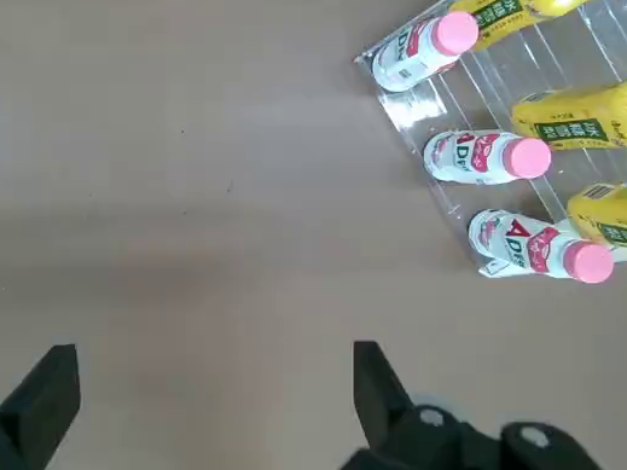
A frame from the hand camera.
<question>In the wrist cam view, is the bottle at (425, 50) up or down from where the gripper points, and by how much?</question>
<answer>5.9 in up</answer>
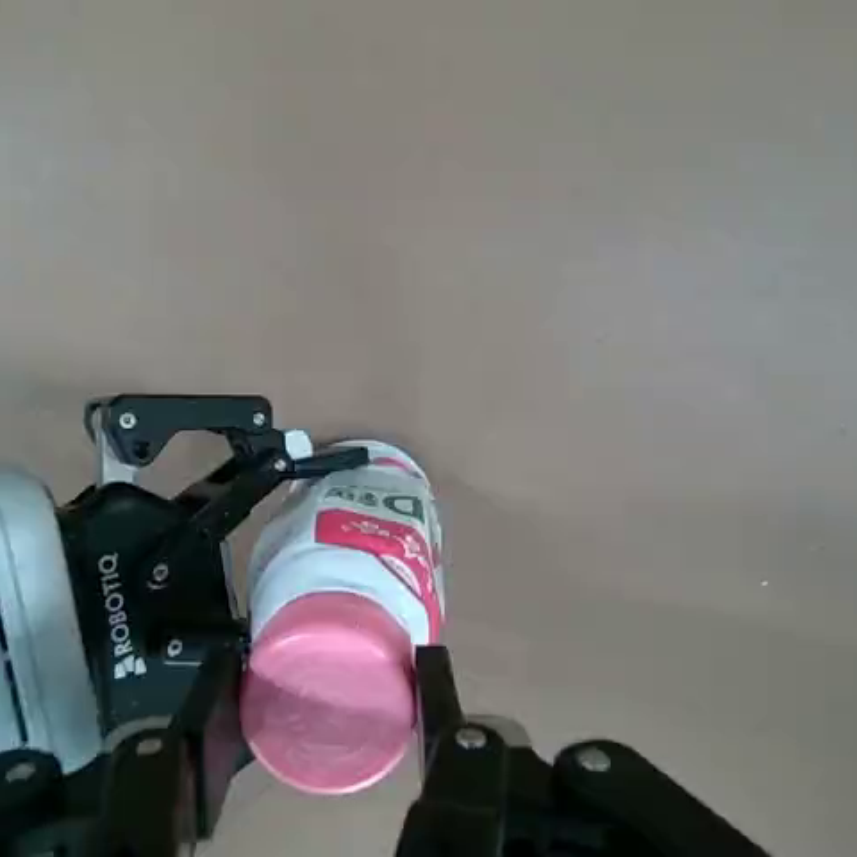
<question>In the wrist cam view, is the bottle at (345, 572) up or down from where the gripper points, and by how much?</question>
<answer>0.7 in up</answer>
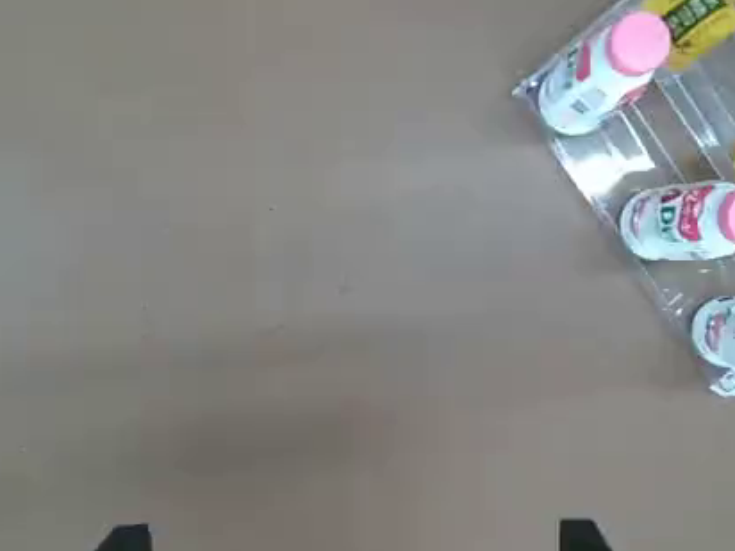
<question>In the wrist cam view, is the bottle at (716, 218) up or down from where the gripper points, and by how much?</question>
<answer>2.5 in up</answer>
